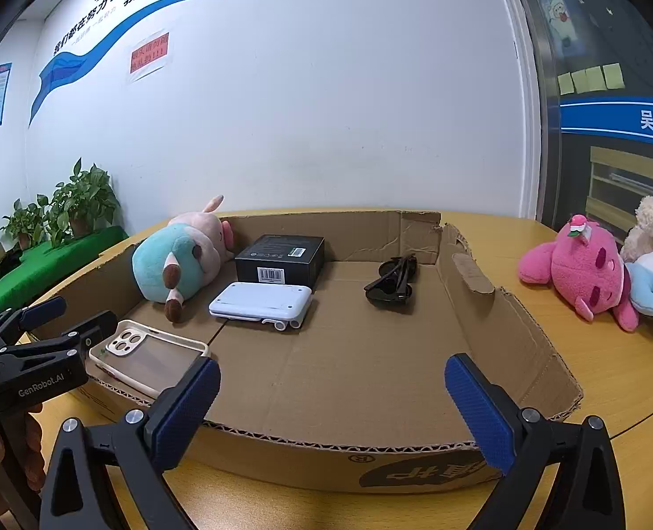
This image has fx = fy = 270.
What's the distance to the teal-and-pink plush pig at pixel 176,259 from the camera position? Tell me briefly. About 0.290 meters from the camera.
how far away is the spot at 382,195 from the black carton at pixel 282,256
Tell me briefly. Just about 0.560 meters.
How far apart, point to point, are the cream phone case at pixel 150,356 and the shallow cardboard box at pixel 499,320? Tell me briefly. roughly 0.328 meters
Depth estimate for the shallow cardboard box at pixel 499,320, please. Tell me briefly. 0.182 meters from the camera.
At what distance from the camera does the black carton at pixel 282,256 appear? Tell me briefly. Around 0.342 meters.
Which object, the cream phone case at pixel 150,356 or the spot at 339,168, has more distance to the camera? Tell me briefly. It's the spot at 339,168.
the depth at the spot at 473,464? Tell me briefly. Close to 0.090 meters.
